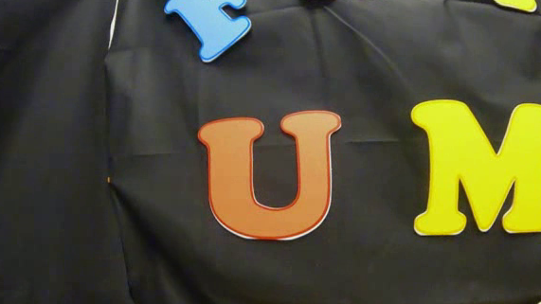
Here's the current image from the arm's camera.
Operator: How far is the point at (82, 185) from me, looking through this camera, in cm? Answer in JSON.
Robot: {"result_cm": 65.3}
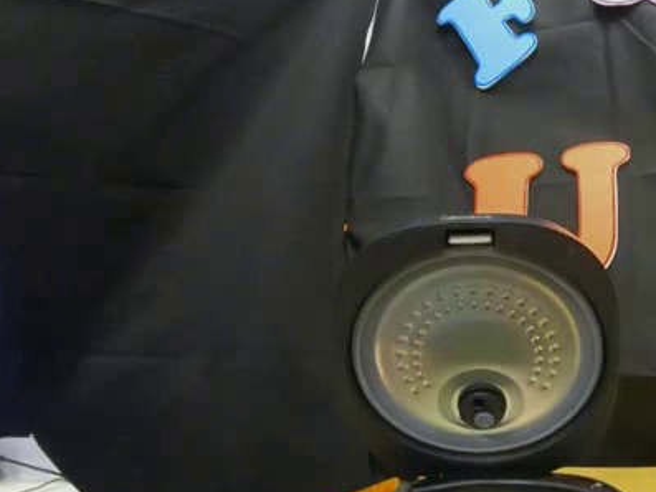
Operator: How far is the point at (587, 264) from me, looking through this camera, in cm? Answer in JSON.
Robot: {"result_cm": 31.6}
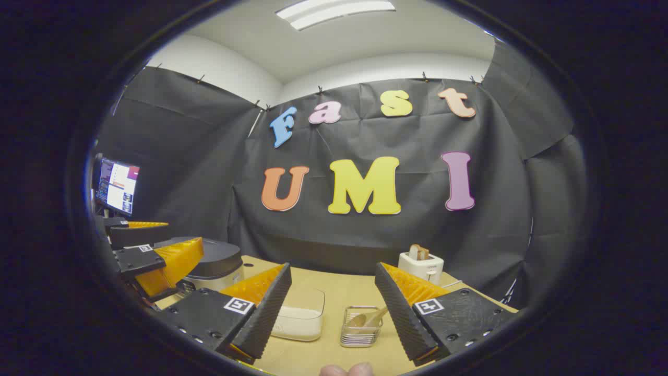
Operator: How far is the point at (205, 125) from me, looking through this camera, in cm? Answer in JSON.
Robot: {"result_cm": 88.0}
